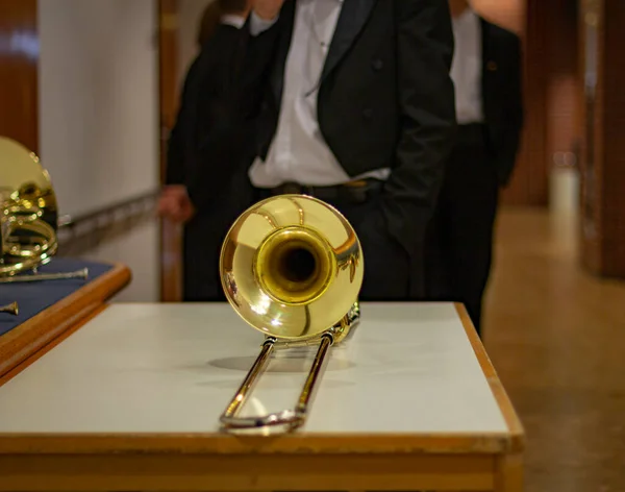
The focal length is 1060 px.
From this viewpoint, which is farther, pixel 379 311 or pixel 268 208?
pixel 379 311

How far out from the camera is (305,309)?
6.62 feet

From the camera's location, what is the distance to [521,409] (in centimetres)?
425

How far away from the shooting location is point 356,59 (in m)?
3.04

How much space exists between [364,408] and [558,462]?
6.96ft

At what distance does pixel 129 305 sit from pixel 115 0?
134 inches

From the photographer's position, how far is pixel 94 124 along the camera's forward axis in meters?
5.23

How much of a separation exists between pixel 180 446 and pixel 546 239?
30.4ft

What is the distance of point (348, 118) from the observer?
3020mm

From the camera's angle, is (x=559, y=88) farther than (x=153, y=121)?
Yes

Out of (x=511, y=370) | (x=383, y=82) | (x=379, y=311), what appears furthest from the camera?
(x=511, y=370)

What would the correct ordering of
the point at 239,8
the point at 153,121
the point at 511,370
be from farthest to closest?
the point at 153,121 → the point at 511,370 → the point at 239,8

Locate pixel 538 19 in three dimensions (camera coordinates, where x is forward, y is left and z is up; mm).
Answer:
(13047, -2767, 2780)

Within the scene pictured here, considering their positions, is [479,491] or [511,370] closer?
[479,491]

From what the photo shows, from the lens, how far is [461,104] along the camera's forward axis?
4.31 metres

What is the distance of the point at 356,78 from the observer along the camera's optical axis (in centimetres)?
303

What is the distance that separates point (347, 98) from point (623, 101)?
16.8ft

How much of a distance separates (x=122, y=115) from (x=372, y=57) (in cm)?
310

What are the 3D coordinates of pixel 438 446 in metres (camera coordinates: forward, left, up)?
(1.51, -0.18, -0.29)

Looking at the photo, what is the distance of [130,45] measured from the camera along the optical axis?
6027 mm

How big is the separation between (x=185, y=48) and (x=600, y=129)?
3266mm

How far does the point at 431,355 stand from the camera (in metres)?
2.02

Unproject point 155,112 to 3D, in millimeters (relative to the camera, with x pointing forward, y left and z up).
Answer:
(6344, 935, 799)
